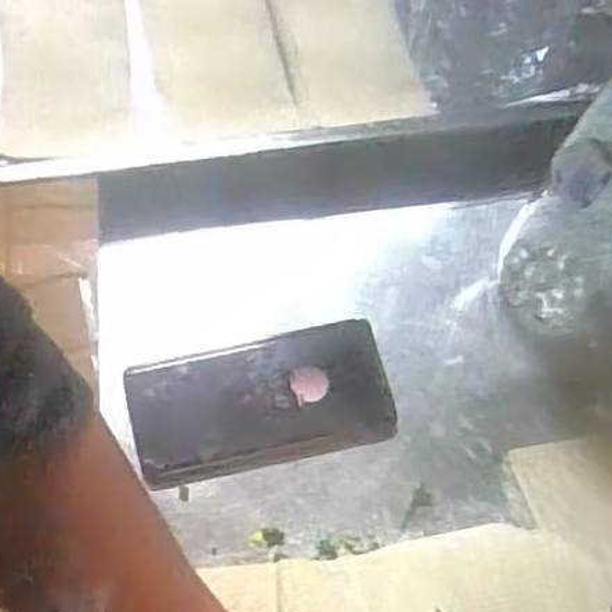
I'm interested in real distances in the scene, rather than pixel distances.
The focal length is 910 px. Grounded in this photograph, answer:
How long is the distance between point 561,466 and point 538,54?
0.297 m

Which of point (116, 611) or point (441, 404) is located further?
point (441, 404)

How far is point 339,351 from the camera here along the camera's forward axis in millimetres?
590

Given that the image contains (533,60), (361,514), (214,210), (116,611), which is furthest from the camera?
(533,60)

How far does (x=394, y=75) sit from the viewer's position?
67.5 centimetres

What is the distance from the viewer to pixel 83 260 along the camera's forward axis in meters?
0.615

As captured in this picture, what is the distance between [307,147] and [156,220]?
11.4 cm

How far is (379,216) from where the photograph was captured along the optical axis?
24.85 inches

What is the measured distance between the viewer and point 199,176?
0.614 meters

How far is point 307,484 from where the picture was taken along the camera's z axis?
561 mm

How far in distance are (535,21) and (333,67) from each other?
0.506 feet

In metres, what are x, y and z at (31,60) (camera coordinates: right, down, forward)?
(-0.212, -0.188, 0.712)

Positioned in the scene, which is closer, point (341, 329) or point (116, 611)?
point (116, 611)

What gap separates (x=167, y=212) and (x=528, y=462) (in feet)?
0.945

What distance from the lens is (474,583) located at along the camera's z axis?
1.611ft

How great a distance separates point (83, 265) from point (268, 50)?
0.210 m

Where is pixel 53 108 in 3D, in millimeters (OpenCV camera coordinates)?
(-181, -140, 659)

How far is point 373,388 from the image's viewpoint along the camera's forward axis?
58.4 cm

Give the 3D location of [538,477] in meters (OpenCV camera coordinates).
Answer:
(0.149, 0.111, 0.584)

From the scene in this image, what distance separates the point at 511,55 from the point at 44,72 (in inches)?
13.57

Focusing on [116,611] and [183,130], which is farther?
[183,130]

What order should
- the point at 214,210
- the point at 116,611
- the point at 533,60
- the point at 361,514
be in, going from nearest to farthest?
the point at 116,611 → the point at 361,514 → the point at 214,210 → the point at 533,60

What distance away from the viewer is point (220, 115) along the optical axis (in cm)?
64.5
